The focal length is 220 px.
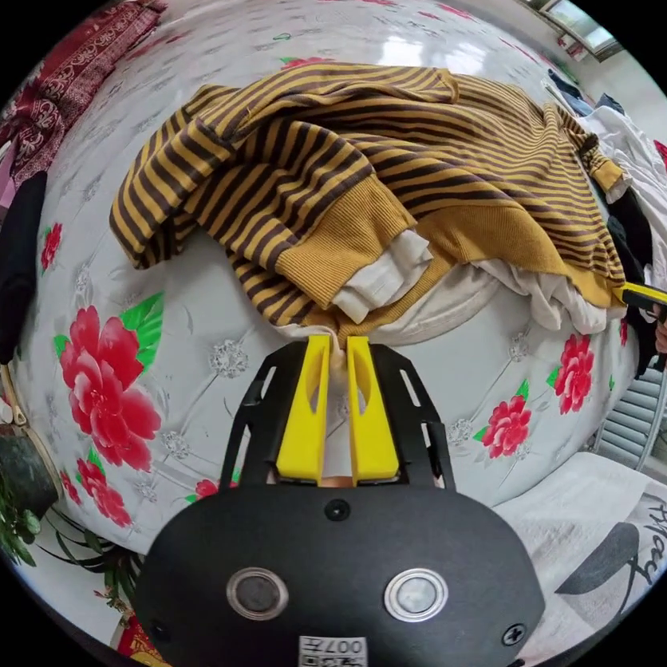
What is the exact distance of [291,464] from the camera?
61mm

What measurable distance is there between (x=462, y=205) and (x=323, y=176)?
0.100m

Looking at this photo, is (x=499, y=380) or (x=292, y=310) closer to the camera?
(x=292, y=310)

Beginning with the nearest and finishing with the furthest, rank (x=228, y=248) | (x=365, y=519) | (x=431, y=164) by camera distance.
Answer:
(x=365, y=519)
(x=431, y=164)
(x=228, y=248)

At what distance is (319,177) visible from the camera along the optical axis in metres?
0.124

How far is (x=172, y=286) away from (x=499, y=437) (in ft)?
1.143

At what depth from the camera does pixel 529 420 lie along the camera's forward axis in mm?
186

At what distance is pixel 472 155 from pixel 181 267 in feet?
0.945

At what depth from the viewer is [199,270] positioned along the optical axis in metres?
0.161

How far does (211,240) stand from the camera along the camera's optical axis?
0.161 metres

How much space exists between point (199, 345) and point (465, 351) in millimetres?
222

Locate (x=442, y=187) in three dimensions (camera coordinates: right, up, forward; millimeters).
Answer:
(76, 104, 128)

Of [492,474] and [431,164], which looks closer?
[431,164]

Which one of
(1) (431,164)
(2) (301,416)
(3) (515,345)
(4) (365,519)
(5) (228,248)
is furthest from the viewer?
(3) (515,345)

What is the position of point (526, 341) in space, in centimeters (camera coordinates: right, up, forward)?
(19.5, -0.8, 17.6)

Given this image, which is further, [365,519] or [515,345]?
[515,345]

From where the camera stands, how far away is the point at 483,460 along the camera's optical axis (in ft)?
0.577

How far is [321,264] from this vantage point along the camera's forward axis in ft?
0.447

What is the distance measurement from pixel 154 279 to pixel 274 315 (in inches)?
4.88

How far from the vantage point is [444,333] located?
169 millimetres

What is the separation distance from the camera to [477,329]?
170 mm

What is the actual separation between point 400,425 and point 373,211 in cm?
12.4

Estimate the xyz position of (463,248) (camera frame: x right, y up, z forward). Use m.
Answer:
(0.098, 0.065, 0.146)
